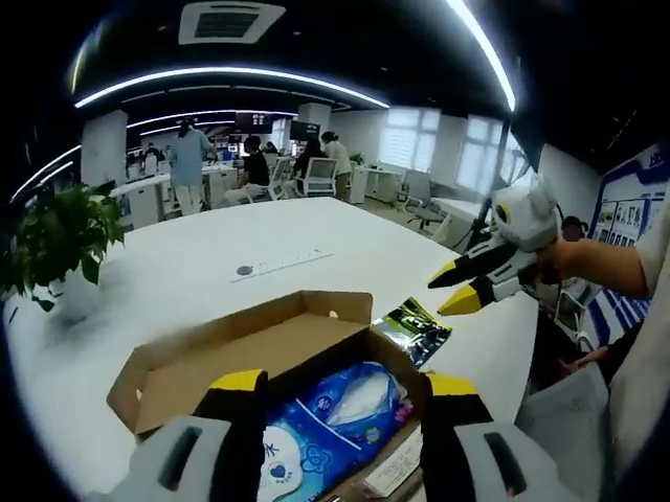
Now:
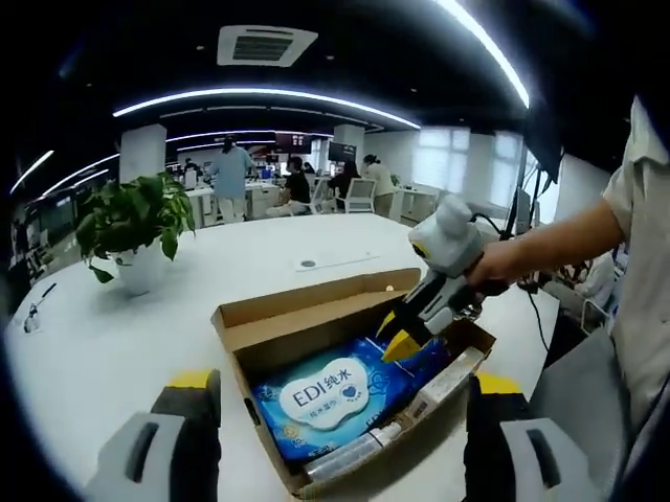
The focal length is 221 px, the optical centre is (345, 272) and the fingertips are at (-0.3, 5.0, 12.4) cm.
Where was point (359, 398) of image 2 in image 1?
[290, 479]
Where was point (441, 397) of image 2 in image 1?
[389, 491]
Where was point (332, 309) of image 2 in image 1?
[260, 345]
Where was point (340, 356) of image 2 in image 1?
[267, 424]
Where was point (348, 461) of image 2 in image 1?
out of view
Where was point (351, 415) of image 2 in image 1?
[283, 497]
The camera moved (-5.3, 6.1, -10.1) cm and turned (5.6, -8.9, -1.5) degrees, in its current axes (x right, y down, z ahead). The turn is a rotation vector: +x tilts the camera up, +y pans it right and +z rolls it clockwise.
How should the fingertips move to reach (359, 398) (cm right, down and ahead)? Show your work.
In image 1: (290, 479)
Lens distortion: too large to triangulate
Depth by eye ~ 22.1 cm
Right of the camera ~ 1.6 cm
Down from the camera ~ 14.3 cm
Offset = (right, down, depth) - fingertips = (1.6, 14.3, 22.1) - (-0.3, 5.0, 12.4) = (1.9, 9.3, 9.7) cm
Between the fingers? no
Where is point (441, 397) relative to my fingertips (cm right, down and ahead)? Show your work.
In image 1: (389, 491)
Lens distortion: too large to triangulate
Depth by eye ~ 18.9 cm
Right of the camera ~ 10.1 cm
Down from the camera ~ 13.2 cm
Offset = (right, down, depth) - fingertips = (10.1, 13.2, 18.9) - (-0.3, 5.0, 12.4) = (10.4, 8.2, 6.5) cm
Between the fingers? no
